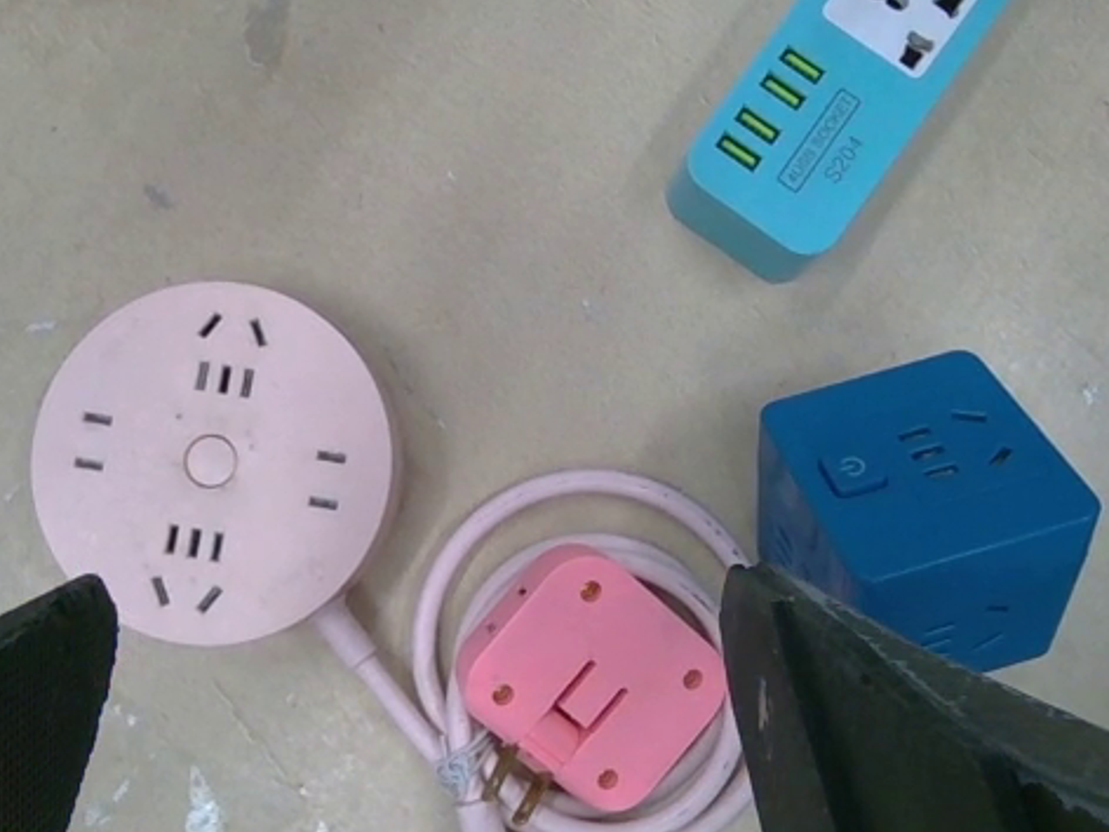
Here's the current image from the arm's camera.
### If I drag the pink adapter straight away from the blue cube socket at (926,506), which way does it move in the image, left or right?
Left

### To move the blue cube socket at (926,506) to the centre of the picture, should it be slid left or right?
Left

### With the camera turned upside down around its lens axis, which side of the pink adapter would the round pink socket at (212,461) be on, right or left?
Right

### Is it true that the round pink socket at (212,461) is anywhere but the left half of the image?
No

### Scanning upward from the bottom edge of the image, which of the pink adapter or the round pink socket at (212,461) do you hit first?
The pink adapter

